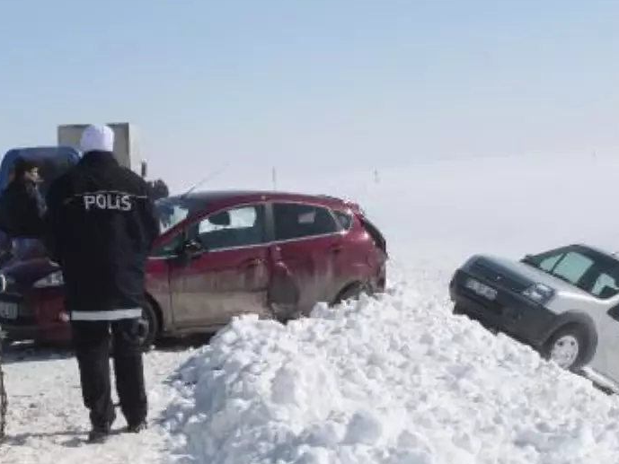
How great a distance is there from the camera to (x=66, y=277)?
716 centimetres

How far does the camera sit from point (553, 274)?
14.2 meters

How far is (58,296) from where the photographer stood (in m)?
11.0

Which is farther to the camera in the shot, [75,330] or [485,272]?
[485,272]

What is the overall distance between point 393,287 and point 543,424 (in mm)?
6656

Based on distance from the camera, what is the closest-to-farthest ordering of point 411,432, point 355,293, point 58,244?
point 411,432
point 58,244
point 355,293

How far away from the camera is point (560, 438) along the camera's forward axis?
22.1 feet

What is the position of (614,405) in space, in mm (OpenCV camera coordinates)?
(2325, 1324, 8760)

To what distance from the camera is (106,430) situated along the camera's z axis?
7299 millimetres

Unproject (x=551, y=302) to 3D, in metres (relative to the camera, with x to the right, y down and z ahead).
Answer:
(2.70, 0.79, 12.87)

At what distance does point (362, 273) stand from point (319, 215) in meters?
0.78

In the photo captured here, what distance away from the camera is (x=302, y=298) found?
12110 millimetres

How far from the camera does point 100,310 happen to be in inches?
277

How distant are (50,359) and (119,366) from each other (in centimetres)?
382

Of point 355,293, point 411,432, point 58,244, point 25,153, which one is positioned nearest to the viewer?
point 411,432

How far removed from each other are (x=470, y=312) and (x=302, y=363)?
6.00 meters

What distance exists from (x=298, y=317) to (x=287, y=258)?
0.63m

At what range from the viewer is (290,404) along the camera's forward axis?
7.22 meters

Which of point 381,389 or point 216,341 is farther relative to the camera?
point 216,341

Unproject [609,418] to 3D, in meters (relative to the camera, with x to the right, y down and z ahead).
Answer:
(2.11, 1.32, 8.08)

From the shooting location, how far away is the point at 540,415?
7503 millimetres

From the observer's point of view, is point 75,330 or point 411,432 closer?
point 411,432

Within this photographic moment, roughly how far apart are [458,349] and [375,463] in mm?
4055
